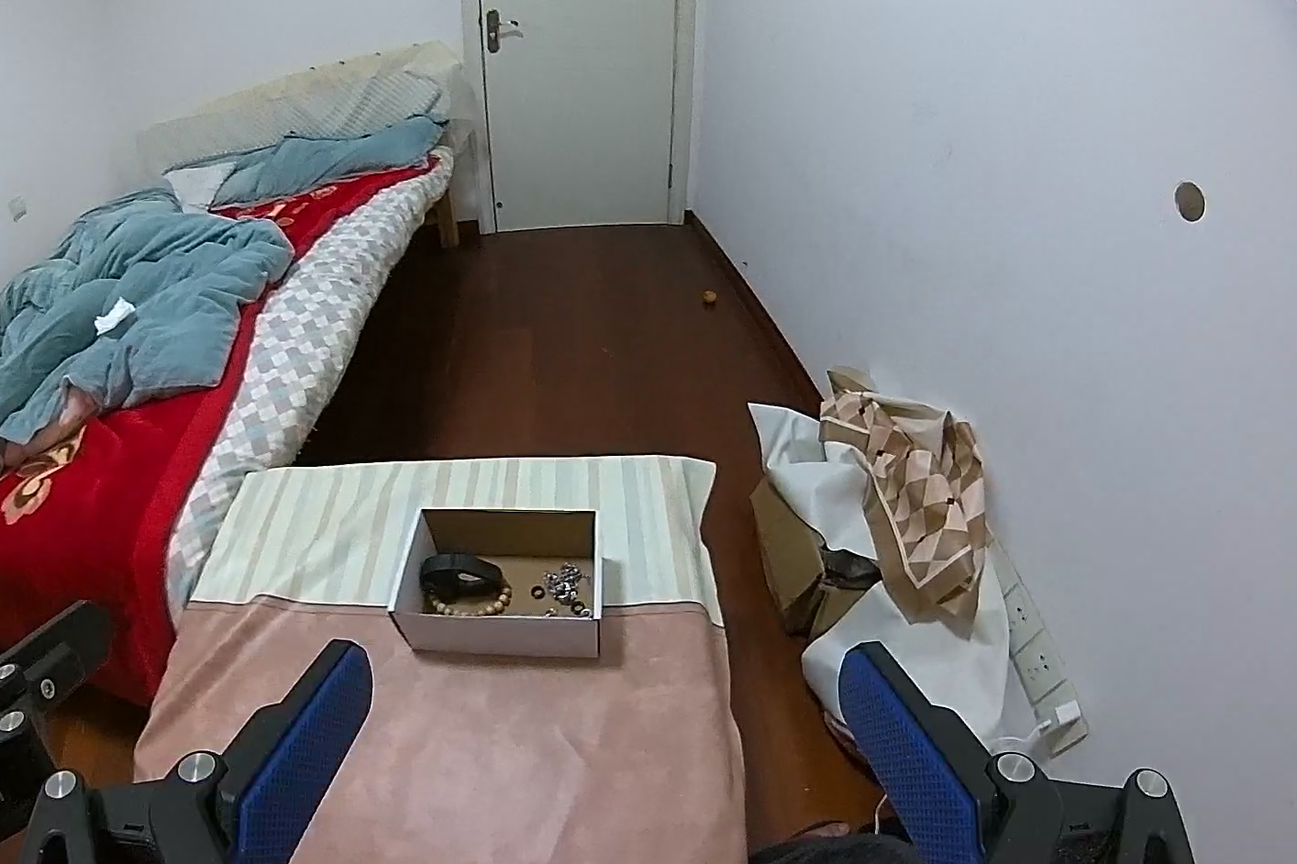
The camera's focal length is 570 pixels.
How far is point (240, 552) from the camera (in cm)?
57.4
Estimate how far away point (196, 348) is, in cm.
72.7
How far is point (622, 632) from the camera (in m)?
0.523
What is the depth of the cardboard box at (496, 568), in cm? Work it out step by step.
Physical size ≈ 13.9 cm
Edges: (495, 655), (497, 510)
Apparent size = √((497 − 495)² + (655 − 510)²) = 145 px
Distance from the camera = focal length × physical size ÷ apparent size = 570 × 13.9 ÷ 145 = 54.6 cm
